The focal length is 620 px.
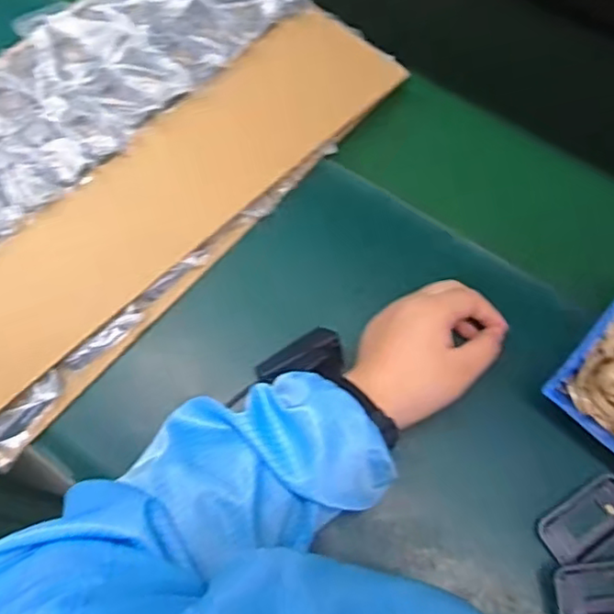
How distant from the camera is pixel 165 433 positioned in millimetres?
443

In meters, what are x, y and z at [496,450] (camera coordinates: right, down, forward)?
(0.147, 0.111, 0.481)

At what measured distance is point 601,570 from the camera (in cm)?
44.5

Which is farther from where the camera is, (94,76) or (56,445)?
(94,76)

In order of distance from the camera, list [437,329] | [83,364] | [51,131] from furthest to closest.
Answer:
[51,131] > [83,364] > [437,329]

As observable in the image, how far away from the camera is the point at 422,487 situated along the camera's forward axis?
0.48m

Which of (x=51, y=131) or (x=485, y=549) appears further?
(x=51, y=131)

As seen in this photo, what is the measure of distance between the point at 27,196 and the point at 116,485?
28.5 centimetres

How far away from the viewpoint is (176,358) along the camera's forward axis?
20.48 inches

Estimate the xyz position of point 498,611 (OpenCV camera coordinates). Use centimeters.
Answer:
(13.7, 21.9, 44.6)

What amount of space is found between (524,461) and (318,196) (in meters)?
0.28

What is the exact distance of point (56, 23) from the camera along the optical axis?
23.76 inches

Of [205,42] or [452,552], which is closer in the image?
[452,552]

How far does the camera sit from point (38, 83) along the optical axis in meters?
0.58

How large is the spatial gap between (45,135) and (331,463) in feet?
1.30

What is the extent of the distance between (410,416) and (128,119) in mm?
369

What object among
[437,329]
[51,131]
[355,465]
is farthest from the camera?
[51,131]

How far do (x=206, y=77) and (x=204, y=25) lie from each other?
63 millimetres

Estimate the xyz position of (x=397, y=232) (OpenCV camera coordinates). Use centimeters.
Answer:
(7.7, -6.3, 52.8)

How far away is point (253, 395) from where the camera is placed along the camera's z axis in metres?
0.44

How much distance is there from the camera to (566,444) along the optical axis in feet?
1.59

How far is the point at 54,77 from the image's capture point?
1.904 feet

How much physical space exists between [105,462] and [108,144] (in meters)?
0.28
